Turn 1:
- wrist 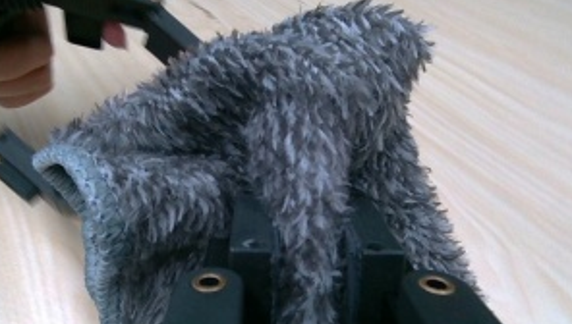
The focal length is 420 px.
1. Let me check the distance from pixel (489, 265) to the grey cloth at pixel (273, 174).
16.7 centimetres
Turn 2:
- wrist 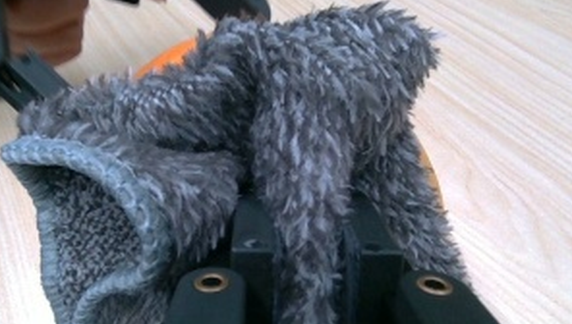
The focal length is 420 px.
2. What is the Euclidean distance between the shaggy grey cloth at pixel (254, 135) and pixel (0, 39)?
9.6 centimetres
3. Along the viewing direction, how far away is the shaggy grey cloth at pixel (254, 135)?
9.0 centimetres
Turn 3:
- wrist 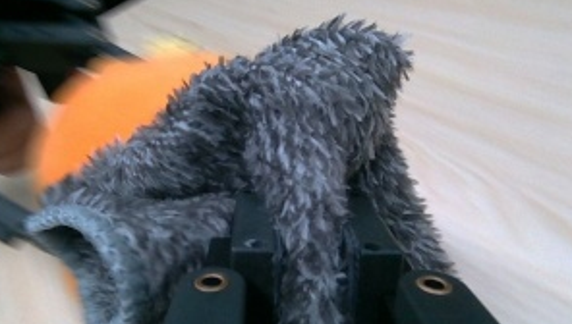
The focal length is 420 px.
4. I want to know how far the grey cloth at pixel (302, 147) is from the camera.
8.4 centimetres
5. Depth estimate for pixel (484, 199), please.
20.5 centimetres
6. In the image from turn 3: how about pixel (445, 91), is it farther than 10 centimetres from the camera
yes
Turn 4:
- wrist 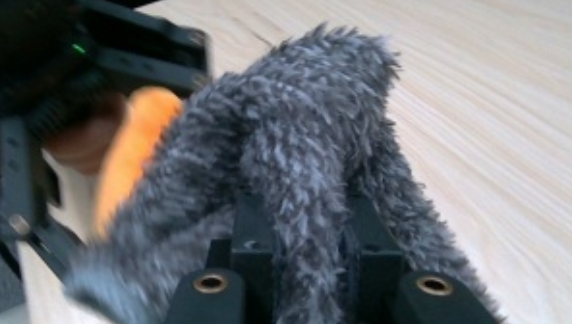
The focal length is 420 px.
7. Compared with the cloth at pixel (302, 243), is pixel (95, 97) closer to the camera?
no
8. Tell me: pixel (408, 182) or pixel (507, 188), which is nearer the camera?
pixel (408, 182)
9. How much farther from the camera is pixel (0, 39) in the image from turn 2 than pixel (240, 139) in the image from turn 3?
3.6 centimetres
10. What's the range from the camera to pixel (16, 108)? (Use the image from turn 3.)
20.8 centimetres
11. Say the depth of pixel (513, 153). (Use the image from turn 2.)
24.0 centimetres
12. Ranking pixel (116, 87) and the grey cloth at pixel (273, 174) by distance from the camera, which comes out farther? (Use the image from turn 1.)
pixel (116, 87)
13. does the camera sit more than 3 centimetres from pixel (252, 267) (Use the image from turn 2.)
yes
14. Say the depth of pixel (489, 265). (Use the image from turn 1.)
20.9 centimetres
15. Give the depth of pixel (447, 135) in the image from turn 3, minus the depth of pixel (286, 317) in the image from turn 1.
16.6 centimetres
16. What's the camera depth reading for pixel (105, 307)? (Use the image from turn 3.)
8.9 centimetres
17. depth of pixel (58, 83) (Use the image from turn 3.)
19.8 centimetres
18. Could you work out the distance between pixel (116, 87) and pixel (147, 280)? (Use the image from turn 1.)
25.7 centimetres
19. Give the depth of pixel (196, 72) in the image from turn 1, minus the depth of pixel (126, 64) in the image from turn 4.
-8.2 centimetres
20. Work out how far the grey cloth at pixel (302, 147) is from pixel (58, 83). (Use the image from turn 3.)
16.5 centimetres
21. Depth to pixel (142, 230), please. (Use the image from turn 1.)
8.5 centimetres
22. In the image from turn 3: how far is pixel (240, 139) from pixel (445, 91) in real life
21.3 centimetres
